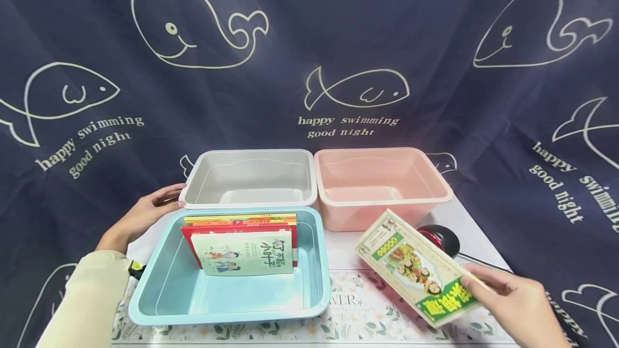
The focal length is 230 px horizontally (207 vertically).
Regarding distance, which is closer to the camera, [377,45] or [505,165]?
[377,45]

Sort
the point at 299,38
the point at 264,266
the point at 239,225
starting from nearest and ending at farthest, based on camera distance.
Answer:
the point at 299,38 < the point at 239,225 < the point at 264,266

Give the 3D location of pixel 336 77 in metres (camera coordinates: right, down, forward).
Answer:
(0.068, -0.224, 0.478)

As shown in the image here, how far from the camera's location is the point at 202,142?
2.058ft

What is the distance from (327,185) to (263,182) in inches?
8.42

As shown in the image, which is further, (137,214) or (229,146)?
(229,146)

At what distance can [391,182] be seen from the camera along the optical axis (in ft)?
2.380

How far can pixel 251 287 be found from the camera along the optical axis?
533mm

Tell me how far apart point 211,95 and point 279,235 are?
0.379 m

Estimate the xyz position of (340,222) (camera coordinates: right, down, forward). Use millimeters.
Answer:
(95, 141, 592)

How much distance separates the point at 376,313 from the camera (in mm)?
497

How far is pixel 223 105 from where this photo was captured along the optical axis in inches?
21.12

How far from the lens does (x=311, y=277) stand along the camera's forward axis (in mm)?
541

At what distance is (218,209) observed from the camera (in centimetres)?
50.4

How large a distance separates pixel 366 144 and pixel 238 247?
448mm

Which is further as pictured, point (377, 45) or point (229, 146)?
point (229, 146)

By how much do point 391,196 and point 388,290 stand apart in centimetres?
31.7

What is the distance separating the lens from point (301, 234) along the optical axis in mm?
567

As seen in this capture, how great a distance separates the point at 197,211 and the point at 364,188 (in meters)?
0.504

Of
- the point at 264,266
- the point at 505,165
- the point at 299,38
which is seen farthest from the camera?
the point at 505,165

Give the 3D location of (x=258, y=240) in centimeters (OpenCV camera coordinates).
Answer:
(-9.8, 16.1, 48.9)

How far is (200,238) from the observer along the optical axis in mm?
477

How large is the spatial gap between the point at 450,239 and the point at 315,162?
0.365 m
